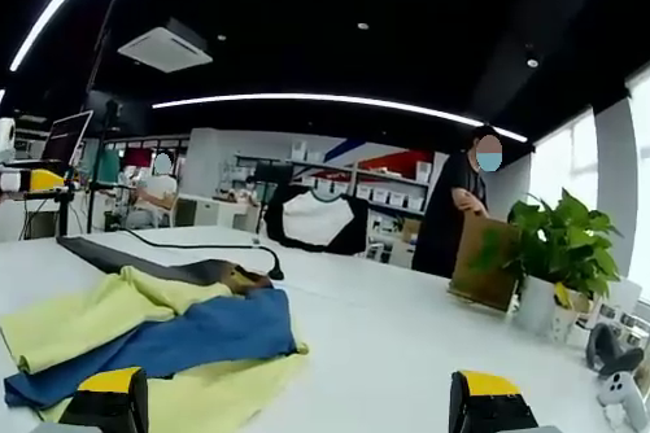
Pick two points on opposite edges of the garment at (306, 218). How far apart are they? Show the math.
Physical size ≈ 44.8 cm
Opposite edges: (267, 210), (365, 230)
Size in the image = √((365 - 267)² + (230 - 210)²) = 100 px
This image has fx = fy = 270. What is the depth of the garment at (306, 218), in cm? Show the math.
Depth = focal length × physical size / size in the image = 270 × 44.8 / 100 = 121.0 cm
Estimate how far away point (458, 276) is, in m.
0.738
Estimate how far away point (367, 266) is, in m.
0.929
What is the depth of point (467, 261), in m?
0.718
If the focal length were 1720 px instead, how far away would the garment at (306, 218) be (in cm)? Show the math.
Depth = focal length × physical size / size in the image = 1720 × 44.8 / 100 = 770.6 cm
